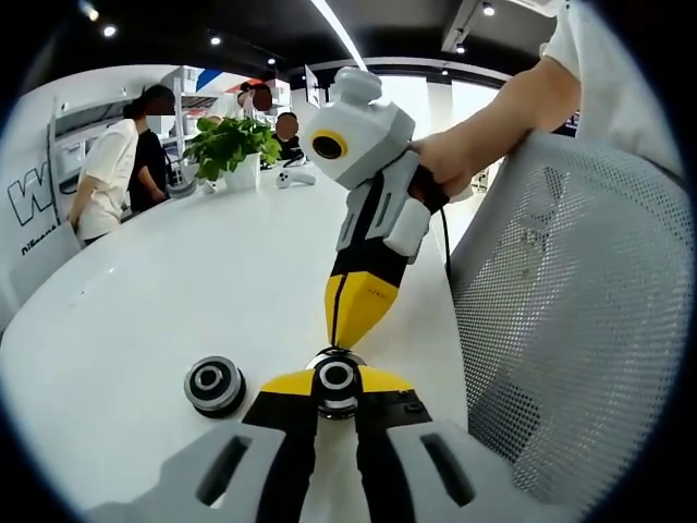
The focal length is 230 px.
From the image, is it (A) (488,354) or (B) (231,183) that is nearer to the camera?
(A) (488,354)

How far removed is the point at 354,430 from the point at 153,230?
2.205 ft

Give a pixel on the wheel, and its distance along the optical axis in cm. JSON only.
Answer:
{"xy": [334, 377], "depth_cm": 12.2}

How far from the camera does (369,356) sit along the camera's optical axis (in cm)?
15.6

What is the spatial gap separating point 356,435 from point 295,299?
0.139 meters

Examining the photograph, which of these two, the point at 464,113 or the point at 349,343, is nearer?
the point at 349,343

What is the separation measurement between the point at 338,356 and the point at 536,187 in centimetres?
23.3

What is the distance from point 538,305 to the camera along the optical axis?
13.2 cm

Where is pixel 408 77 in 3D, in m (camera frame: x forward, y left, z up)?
(3.813, -1.458, 4.335)

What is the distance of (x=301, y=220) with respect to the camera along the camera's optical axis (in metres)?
0.407

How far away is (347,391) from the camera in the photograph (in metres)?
0.115

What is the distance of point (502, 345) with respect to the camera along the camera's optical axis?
0.149 meters

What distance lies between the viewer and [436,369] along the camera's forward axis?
0.141 m

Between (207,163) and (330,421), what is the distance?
0.818 metres

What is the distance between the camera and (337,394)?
0.114 metres

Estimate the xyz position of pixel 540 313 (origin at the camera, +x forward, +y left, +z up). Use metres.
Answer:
(0.128, -0.152, -0.036)

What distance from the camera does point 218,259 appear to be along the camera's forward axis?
11.44 inches

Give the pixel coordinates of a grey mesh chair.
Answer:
(566, 316)
